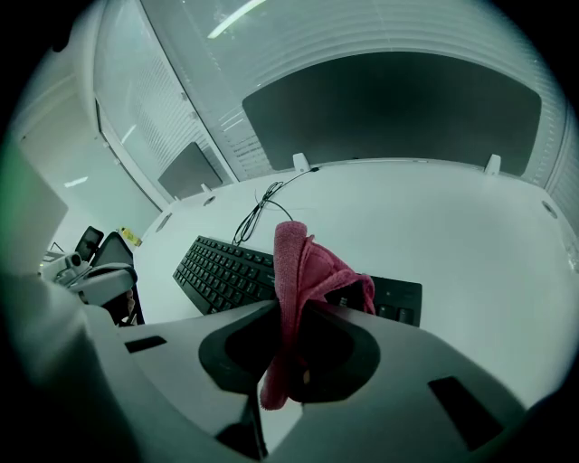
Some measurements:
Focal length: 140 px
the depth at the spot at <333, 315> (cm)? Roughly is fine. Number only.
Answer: 8
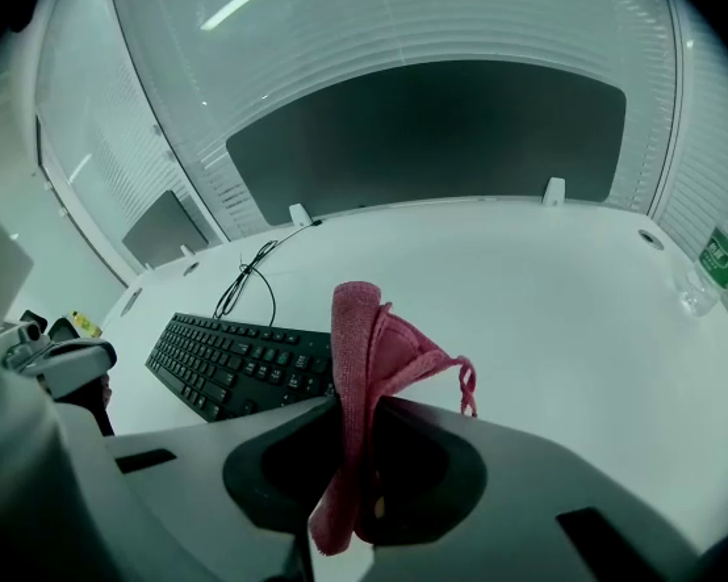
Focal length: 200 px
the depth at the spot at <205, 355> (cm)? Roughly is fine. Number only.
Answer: 21
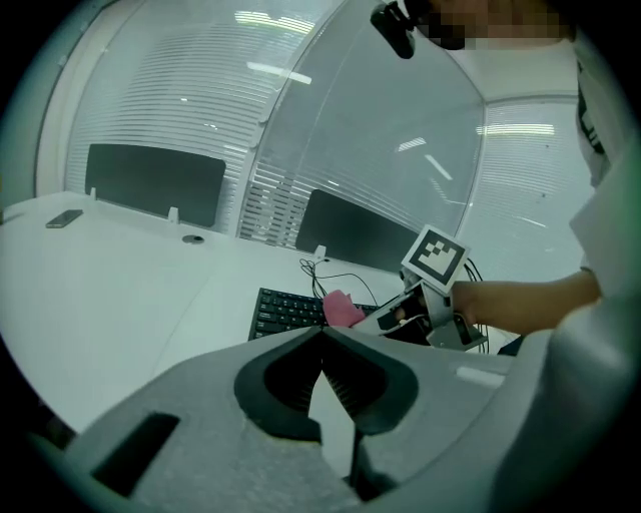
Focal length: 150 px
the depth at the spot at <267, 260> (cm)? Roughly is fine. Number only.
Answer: 45
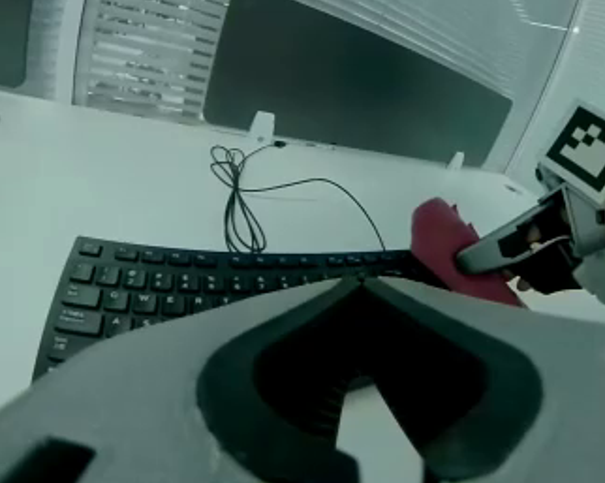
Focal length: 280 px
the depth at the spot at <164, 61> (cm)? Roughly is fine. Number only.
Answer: 39
